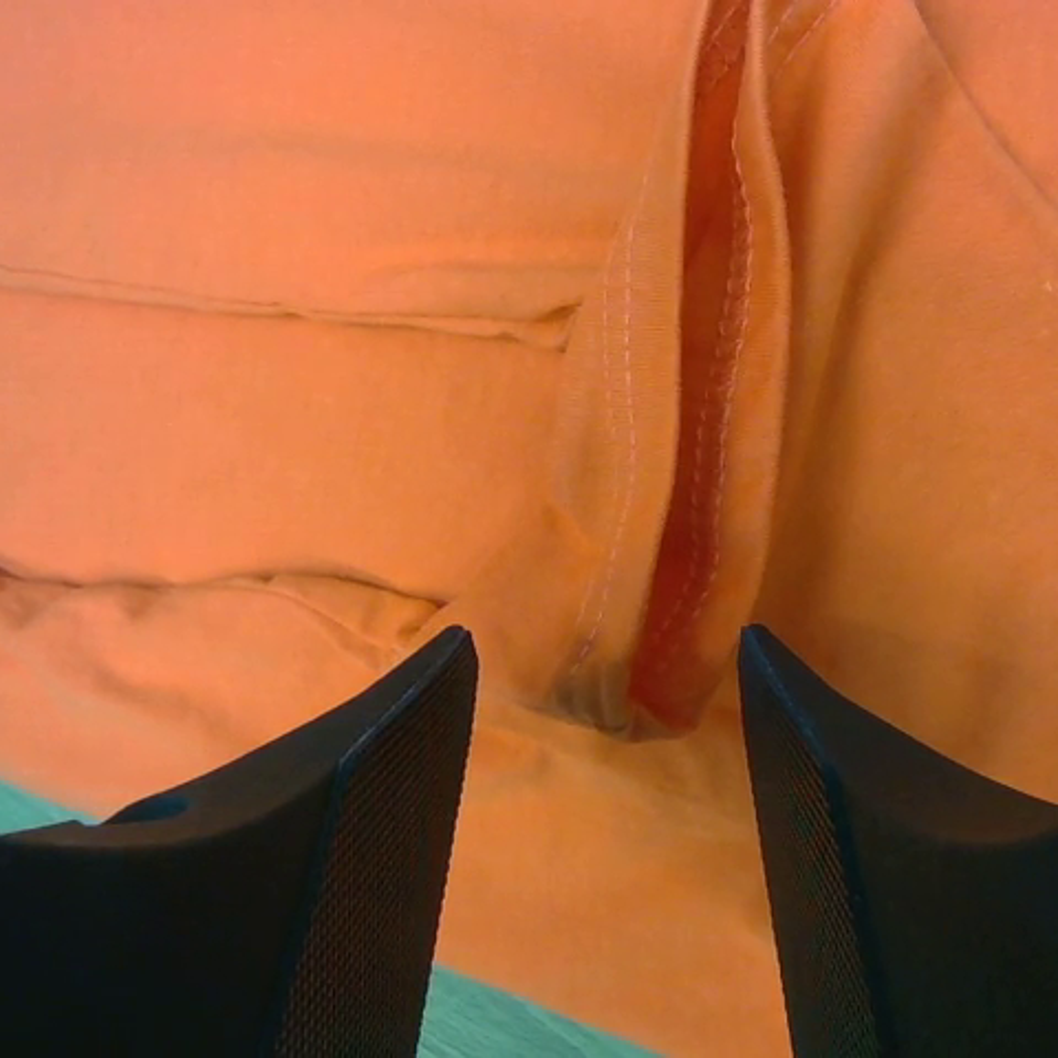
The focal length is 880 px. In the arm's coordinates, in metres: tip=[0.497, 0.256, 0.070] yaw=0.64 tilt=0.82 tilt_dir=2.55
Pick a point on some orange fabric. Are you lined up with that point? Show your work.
Orange fabric: at (598, 336)
Spot straight below the gripper: (622, 637)
Gap right in the image ≈ -0.006 m
Gap up in the image ≈ 0.054 m
Image right, in the arm's axes = (cos(yaw), sin(yaw)) = (cos(0.64), sin(0.64)) = (0.802, 0.597)
Image up, in the arm's axes = (-sin(yaw), cos(yaw)) = (-0.597, 0.802)
Move = gap right × image right + gap up × image up = -0.006 × (0.802, 0.597) + 0.054 × (-0.597, 0.802) = (-0.037, 0.040) m
Target = tip + move = (0.497, 0.256) + (-0.037, 0.040) = (0.460, 0.296) m
Distance to move = √((-0.037)² + 0.040²) = 0.054 m
Lined up (within 0.02 m)? 0.054 ≥ 0.02, so no
